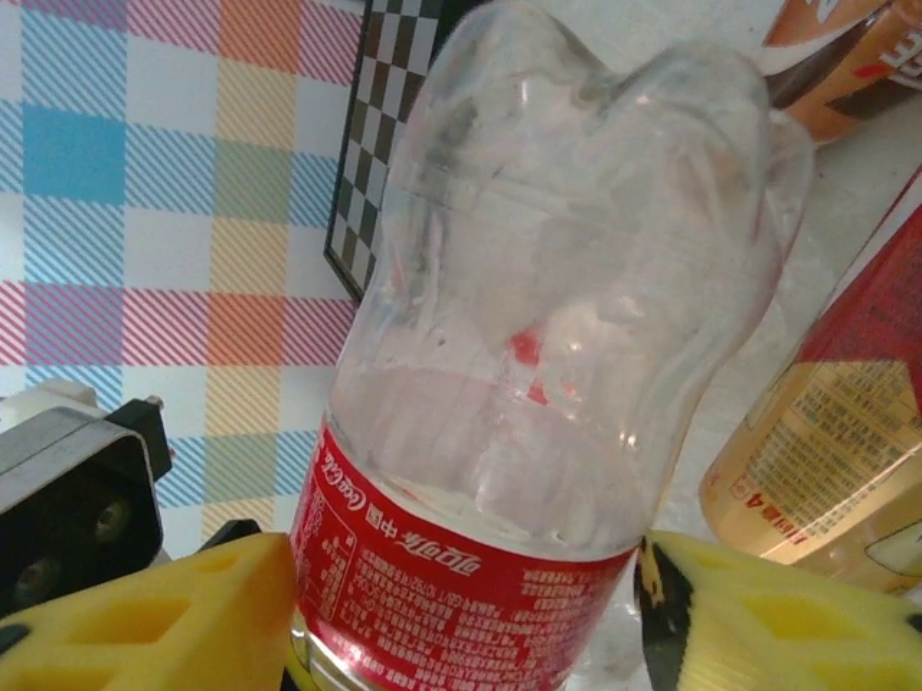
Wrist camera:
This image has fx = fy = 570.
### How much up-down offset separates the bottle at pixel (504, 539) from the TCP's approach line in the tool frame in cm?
Up 1.4 cm

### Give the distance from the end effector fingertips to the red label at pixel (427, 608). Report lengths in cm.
About 1.3 cm

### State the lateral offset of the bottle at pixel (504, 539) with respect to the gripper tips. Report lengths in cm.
Right 0.6 cm

